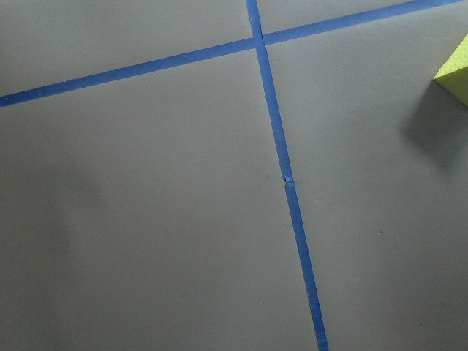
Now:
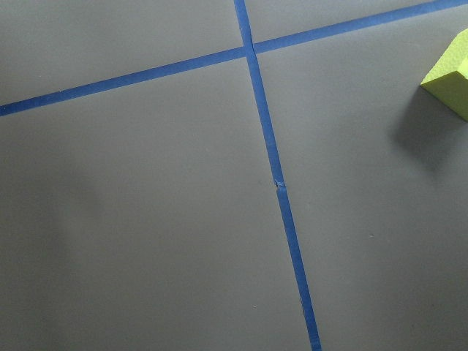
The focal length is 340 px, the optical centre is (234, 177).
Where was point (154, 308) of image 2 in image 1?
[159, 304]
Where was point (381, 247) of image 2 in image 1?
[390, 244]
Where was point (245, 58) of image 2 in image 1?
[254, 49]
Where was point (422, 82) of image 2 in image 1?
[435, 76]
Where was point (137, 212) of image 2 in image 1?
[143, 206]
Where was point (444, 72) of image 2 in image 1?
[460, 66]
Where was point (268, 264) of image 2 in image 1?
[275, 260]
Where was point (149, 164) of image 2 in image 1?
[155, 157]
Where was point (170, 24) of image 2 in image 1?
[177, 14]
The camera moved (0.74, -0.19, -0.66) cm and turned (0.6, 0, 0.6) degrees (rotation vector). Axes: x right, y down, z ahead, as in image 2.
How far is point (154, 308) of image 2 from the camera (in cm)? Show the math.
Same point in image 1: (159, 304)
Lens distortion: small
Corrected for the turn = (159, 304) rotated by (-0.6, 0, -0.6) degrees = (160, 309)
Shift in x = 160 − 154 = 6 px, too small to triangulate
Estimated depth ≈ 34.2 cm
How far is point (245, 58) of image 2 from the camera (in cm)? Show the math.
Same point in image 1: (254, 49)
Lens distortion: small
Corrected for the turn = (254, 49) rotated by (-0.6, 0, -0.6) degrees = (253, 53)
Shift in x = 253 − 245 = 8 px, too small to triangulate
Estimated depth ≈ 32.6 cm
